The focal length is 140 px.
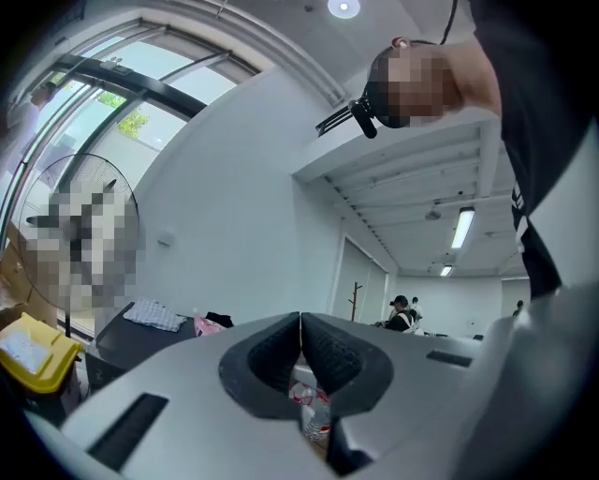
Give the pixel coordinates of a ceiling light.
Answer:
[343,7]

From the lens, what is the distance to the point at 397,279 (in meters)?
5.139

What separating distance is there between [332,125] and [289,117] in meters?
0.728

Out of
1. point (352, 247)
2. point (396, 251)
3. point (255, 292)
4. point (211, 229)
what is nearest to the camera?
point (211, 229)

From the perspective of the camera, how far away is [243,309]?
4.122 feet

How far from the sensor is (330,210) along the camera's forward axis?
2325mm

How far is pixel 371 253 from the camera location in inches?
130.06

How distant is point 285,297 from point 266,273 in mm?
409

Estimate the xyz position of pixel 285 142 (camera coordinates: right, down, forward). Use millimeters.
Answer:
(-199, -1402, 1758)

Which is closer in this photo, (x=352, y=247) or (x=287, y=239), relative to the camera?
(x=287, y=239)

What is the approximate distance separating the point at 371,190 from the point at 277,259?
182.7 cm

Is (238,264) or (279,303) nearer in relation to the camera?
(238,264)

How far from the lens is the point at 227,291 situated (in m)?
1.177

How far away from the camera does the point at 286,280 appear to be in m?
1.640

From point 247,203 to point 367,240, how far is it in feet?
9.234

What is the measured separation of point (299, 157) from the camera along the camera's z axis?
179.0 centimetres

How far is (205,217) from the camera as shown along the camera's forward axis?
3.590 feet

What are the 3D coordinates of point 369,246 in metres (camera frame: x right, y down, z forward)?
(1.686, 0.128, 3.232)
